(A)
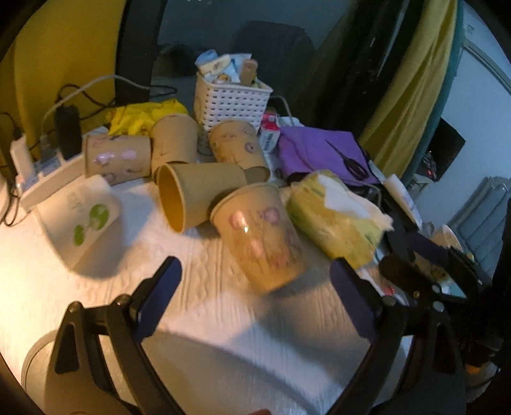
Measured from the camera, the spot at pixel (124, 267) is 0.152 metres away.
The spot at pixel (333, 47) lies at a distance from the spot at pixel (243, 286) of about 0.826 metres.
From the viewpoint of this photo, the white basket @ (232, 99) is 0.242 metres away.
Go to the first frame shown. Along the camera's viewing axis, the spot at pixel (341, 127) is 0.815 metres out.
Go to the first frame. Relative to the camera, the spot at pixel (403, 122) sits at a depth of 0.625 metres.
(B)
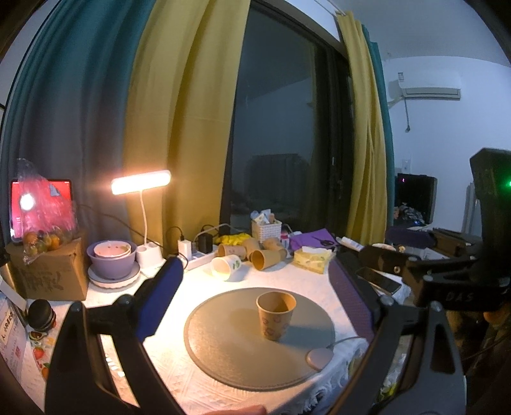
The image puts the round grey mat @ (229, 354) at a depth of 0.282 metres.
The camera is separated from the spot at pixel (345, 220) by 1.289 metres.
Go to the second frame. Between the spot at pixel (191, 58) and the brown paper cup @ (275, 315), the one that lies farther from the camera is the spot at pixel (191, 58).
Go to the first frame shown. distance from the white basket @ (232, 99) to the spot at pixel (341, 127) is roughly 0.764 metres
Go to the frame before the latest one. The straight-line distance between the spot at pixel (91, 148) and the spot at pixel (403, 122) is 1.028 metres.
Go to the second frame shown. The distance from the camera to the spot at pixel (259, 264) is 0.649 metres.
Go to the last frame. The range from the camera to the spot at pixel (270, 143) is 1.060 metres.
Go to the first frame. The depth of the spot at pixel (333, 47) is 0.515 metres.
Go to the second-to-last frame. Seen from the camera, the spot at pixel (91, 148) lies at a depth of 0.154 metres.
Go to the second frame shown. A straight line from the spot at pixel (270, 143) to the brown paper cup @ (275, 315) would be 0.938 metres long.
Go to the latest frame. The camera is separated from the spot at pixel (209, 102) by 0.639 metres.
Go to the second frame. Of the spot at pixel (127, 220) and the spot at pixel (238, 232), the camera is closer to the spot at pixel (127, 220).
